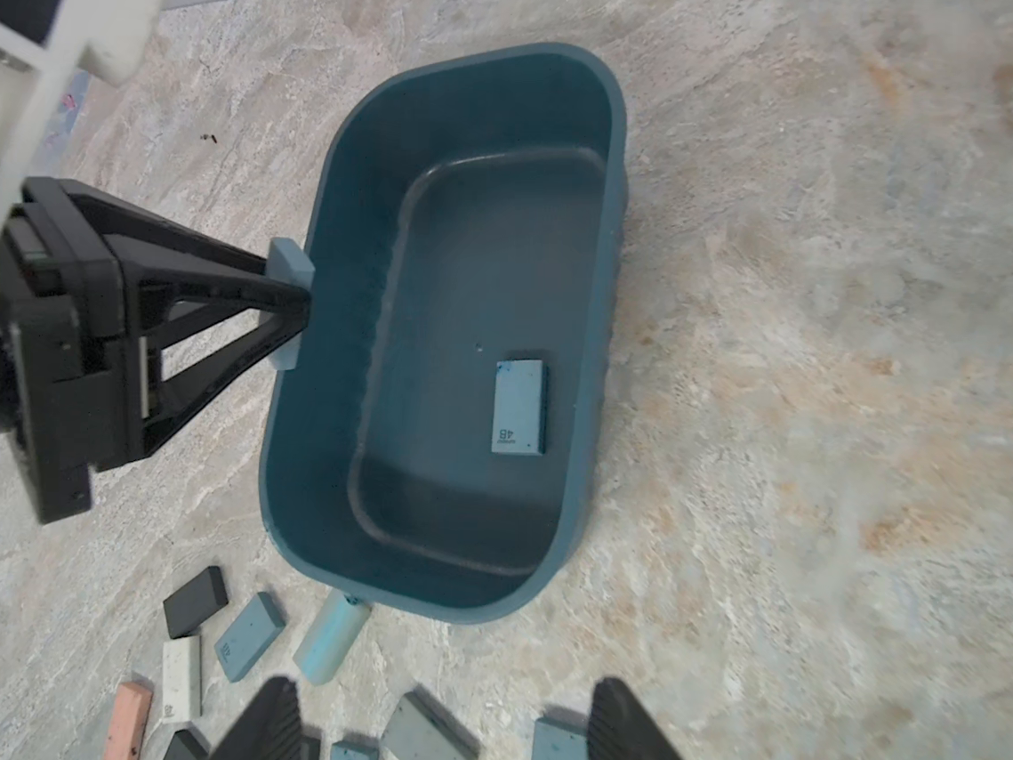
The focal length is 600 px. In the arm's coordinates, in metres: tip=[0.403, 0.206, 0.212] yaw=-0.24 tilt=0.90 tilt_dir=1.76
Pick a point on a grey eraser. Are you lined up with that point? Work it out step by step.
Grey eraser: pixel (418, 739)
Spot straight below the gripper: (657, 637)
Error right in the picture ≈ -0.114 m
Error up in the picture ≈ -0.046 m
Picture right, in the arm's axes = (cos(yaw), sin(yaw)) = (cos(-0.24), sin(-0.24)) = (0.971, -0.238)
Picture up, in the arm's axes = (-sin(yaw), cos(yaw)) = (0.238, 0.971)
Move = error right × picture right + error up × picture up = -0.114 × (0.971, -0.238) + (-0.046) × (0.238, 0.971) = (-0.122, -0.018) m
Goal = tip + move = (0.403, 0.206) + (-0.122, -0.018) = (0.281, 0.188) m
Distance to move = √((-0.122)² + (-0.018)²) = 0.123 m
Lined up (within 0.02 m)? 0.123 ≥ 0.02, so no
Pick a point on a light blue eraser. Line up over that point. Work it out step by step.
Light blue eraser: pixel (258, 624)
Spot straight below the gripper: (657, 637)
Error right in the picture ≈ -0.222 m
Error up in the picture ≈ -0.002 m
Picture right, in the arm's axes = (cos(yaw), sin(yaw)) = (cos(-0.24), sin(-0.24)) = (0.971, -0.238)
Picture up, in the arm's axes = (-sin(yaw), cos(yaw)) = (0.238, 0.971)
Move = error right × picture right + error up × picture up = -0.222 × (0.971, -0.238) + (-0.002) × (0.238, 0.971) = (-0.216, 0.051) m
Goal = tip + move = (0.403, 0.206) + (-0.216, 0.051) = (0.187, 0.257) m
Distance to move = √((-0.216)² + 0.051²) = 0.222 m
Lined up before the move (within 0.02 m)? 0.222 ≥ 0.02, so no
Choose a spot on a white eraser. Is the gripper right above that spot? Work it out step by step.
White eraser: pixel (180, 657)
Spot straight below the gripper: (657, 637)
Error right in the picture ≈ -0.285 m
Error up in the picture ≈ -0.021 m
Picture right, in the arm's axes = (cos(yaw), sin(yaw)) = (cos(-0.24), sin(-0.24)) = (0.971, -0.238)
Picture up, in the arm's axes = (-sin(yaw), cos(yaw)) = (0.238, 0.971)
Move = error right × picture right + error up × picture up = -0.285 × (0.971, -0.238) + (-0.021) × (0.238, 0.971) = (-0.282, 0.047) m
Goal = tip + move = (0.403, 0.206) + (-0.282, 0.047) = (0.121, 0.253) m
Distance to move = √((-0.282)² + 0.047²) = 0.286 m
Lined up (within 0.02 m)? 0.286 ≥ 0.02, so no
